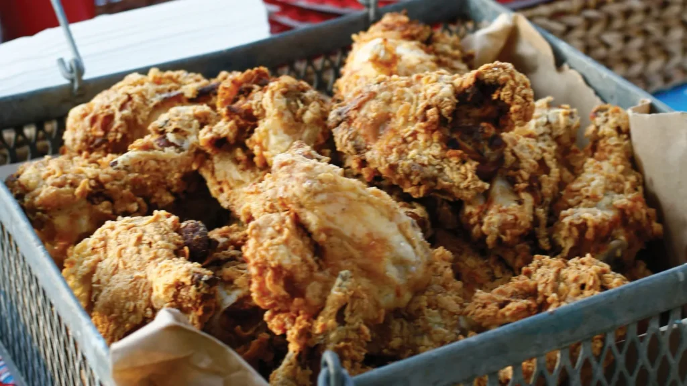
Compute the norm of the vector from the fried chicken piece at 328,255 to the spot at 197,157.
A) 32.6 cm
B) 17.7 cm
B

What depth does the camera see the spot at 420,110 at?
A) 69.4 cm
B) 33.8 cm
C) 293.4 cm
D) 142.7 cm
A

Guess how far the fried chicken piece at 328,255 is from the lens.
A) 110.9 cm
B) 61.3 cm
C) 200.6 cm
B

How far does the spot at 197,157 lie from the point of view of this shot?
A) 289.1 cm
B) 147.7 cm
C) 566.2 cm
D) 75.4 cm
D

